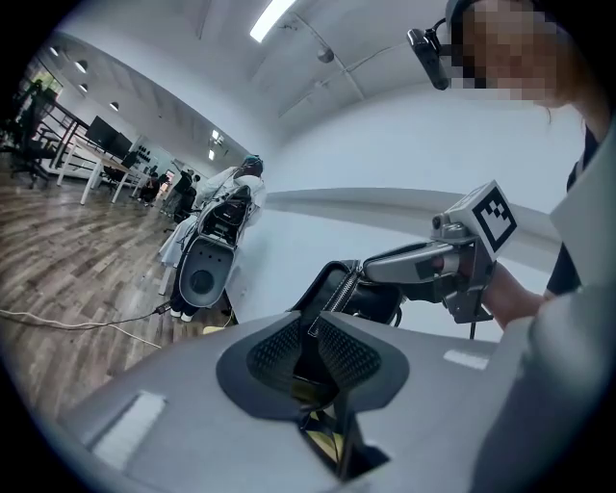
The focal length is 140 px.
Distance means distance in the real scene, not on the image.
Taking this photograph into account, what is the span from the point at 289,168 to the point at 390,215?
4.451 ft

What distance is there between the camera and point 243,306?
1323 millimetres

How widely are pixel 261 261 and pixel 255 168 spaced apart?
2.925ft

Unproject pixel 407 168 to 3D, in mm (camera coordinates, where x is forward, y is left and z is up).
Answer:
(649, -532, 408)

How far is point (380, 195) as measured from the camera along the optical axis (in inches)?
30.18

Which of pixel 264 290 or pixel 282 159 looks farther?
pixel 282 159

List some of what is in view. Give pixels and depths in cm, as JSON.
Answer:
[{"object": "bag", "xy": [345, 288], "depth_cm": 17.0}]

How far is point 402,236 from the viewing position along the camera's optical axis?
2.261 feet

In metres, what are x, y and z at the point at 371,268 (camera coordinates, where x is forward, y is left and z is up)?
(0.170, -0.076, -0.031)

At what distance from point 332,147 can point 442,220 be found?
1.428 metres

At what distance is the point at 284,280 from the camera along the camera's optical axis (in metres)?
1.112

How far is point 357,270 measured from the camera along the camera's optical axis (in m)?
0.181

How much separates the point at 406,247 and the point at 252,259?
5.401 feet

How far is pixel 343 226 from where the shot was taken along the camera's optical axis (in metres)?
0.980

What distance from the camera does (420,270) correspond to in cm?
13.5

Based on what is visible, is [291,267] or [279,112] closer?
[291,267]

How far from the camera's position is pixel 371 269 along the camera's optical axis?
169 millimetres

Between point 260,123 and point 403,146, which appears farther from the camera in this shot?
point 260,123
